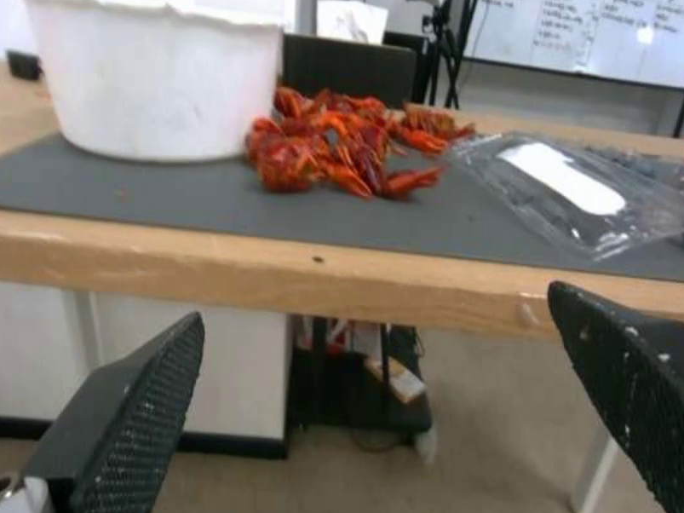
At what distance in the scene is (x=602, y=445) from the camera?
102.6 cm

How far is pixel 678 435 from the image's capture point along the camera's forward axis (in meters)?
0.075

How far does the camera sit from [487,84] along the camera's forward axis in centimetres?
275.9

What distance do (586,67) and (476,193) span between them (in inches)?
106.50

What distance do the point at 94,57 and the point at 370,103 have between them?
359mm

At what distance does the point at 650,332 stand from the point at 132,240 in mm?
237

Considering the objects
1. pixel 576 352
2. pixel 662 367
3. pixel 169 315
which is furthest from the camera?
pixel 169 315

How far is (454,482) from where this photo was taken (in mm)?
1143

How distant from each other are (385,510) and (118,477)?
1.098m

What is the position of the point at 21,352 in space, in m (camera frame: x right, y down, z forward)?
(-0.828, 0.186, 1.046)

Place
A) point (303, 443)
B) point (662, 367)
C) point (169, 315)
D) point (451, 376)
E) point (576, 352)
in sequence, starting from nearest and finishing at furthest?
1. point (662, 367)
2. point (576, 352)
3. point (169, 315)
4. point (303, 443)
5. point (451, 376)

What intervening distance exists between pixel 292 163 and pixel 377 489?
96.2 cm

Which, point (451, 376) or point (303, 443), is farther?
point (451, 376)

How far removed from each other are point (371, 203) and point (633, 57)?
2952mm

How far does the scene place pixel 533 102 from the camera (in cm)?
279.3

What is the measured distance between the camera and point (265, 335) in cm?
102.5

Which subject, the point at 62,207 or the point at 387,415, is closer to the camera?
the point at 62,207

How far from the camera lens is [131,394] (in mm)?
79

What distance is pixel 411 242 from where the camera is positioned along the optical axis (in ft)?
0.879

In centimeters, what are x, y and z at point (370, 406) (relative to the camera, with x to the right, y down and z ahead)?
(8.6, 33.4, 122.4)

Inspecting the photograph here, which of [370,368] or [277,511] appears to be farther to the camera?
[370,368]

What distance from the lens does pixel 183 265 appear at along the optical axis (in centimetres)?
22.6

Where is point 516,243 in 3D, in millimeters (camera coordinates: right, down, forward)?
(119, -7, 283)
